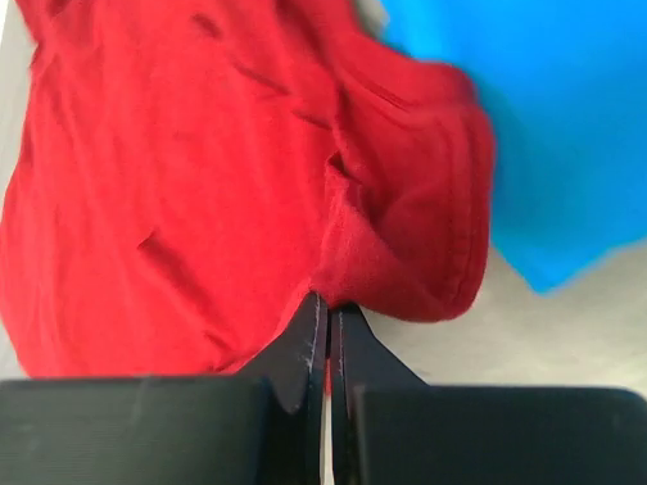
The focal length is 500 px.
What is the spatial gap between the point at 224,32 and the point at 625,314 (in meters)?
0.215

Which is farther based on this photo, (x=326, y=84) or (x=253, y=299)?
(x=253, y=299)

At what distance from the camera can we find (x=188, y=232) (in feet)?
0.960

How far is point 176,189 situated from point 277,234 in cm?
8.4

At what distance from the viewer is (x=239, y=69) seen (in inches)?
9.67

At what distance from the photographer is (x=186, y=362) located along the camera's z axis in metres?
0.302

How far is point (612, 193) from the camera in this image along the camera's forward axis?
144mm

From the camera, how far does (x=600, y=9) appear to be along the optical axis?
133mm

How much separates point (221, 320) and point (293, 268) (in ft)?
0.209

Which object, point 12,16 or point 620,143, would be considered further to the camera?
point 12,16

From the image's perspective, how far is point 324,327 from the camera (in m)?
0.113

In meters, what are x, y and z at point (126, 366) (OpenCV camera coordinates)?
(-0.136, 0.085, 0.349)

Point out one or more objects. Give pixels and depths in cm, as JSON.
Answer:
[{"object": "bright blue t-shirt", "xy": [596, 107], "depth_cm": 14.0}]

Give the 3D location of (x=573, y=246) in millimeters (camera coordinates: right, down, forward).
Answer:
(80, 1, 158)

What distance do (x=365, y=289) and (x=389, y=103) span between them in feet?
0.267

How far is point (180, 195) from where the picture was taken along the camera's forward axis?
0.293 metres

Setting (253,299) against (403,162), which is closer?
(403,162)

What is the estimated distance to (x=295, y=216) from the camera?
0.237 meters
